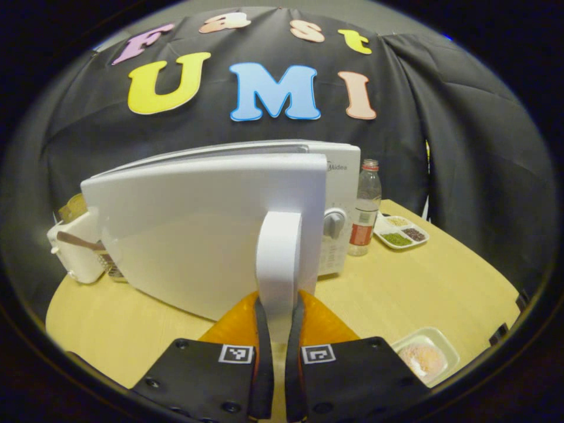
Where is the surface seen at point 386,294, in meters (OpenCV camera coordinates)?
(0.200, 0.177, 0.281)

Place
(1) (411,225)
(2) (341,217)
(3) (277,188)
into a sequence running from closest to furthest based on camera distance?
(3) (277,188), (2) (341,217), (1) (411,225)

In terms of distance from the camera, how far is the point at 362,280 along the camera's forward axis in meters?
0.326

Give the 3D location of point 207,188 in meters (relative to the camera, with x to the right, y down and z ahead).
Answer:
(-0.050, -0.018, 0.118)

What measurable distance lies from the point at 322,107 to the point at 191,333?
956 mm

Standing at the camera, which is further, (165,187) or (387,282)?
(387,282)

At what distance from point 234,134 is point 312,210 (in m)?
0.689

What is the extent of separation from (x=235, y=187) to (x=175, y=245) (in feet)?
0.296

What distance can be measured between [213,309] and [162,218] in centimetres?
13.9

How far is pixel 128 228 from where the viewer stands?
0.153 m

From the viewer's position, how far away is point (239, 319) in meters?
0.093

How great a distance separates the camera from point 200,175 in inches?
4.51

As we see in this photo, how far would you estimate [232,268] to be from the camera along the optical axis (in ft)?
0.466

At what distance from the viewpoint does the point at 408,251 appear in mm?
392

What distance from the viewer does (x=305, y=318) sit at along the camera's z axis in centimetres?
9.6

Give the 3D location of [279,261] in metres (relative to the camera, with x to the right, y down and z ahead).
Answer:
(-0.001, 0.029, 0.094)

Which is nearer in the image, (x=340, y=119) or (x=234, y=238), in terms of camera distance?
(x=234, y=238)

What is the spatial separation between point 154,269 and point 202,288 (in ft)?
0.235

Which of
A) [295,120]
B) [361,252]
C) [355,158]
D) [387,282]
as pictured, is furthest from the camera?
[295,120]

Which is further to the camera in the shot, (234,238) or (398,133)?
(398,133)

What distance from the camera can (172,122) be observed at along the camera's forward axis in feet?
1.793

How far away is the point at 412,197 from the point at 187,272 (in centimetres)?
113.2

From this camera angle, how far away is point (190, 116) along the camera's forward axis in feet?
1.869
